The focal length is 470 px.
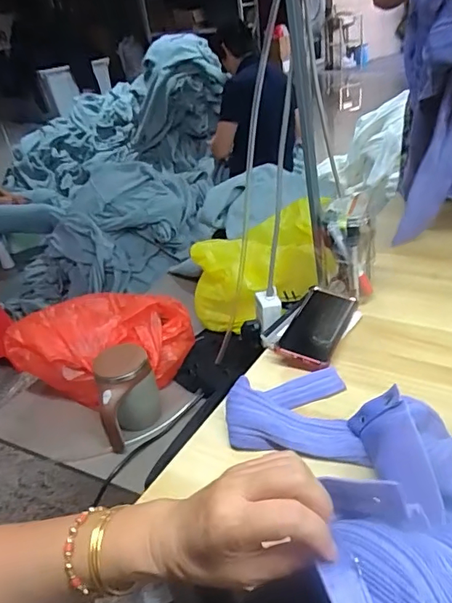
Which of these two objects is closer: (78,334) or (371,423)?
(371,423)

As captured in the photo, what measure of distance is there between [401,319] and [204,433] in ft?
1.14

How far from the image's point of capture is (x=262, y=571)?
0.891ft

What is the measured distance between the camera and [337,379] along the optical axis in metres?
0.58

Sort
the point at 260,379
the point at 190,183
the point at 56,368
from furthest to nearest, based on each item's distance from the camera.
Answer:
the point at 190,183 > the point at 56,368 > the point at 260,379

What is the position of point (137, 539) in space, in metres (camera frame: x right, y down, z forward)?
(-0.060, 0.171, 0.320)

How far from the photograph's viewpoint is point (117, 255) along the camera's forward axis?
6.721ft

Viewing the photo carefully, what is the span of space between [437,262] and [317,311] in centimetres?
24.6

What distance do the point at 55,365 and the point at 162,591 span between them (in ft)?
1.91

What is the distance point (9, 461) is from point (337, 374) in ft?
4.36

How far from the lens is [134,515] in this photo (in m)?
0.34

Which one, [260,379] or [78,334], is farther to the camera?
[78,334]

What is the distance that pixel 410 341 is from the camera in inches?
25.66

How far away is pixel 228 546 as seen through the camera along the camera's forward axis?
0.857 ft

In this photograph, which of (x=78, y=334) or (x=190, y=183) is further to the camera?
(x=190, y=183)

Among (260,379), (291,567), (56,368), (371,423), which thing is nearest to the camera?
(291,567)

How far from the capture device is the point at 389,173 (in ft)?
7.61

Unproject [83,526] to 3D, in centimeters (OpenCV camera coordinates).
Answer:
(-10.3, 17.1, 34.4)

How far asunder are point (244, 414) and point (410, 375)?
231mm

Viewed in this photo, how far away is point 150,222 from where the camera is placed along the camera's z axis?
2.09 m

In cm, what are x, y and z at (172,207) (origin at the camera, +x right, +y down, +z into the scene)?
(-21.6, -37.7, 217.2)

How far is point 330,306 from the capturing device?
788 mm

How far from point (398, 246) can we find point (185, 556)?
0.77m
